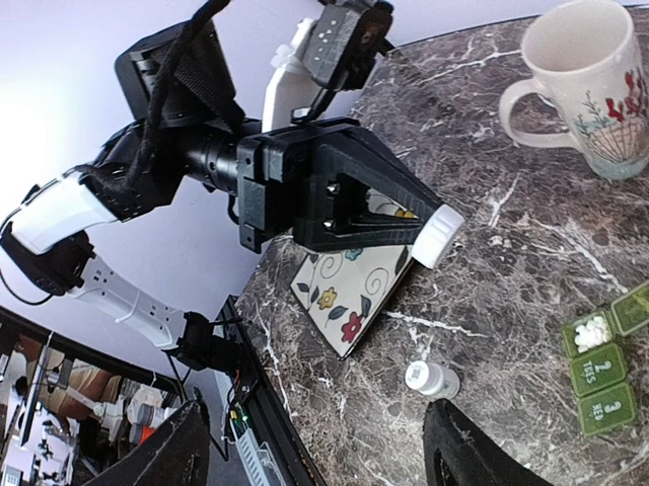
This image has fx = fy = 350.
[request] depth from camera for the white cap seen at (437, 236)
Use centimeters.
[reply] 15.1
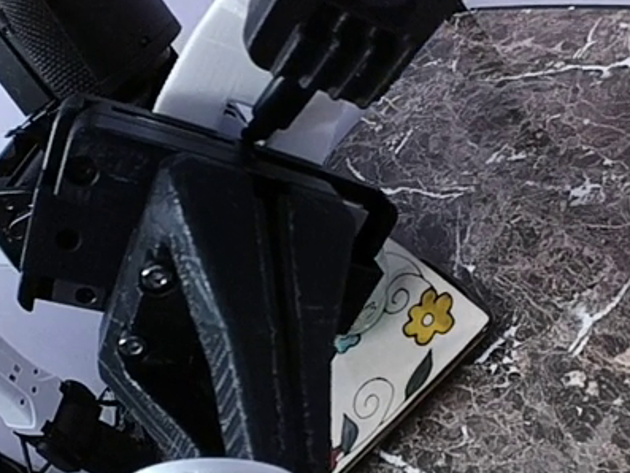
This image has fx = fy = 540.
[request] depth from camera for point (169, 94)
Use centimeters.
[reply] 14.1
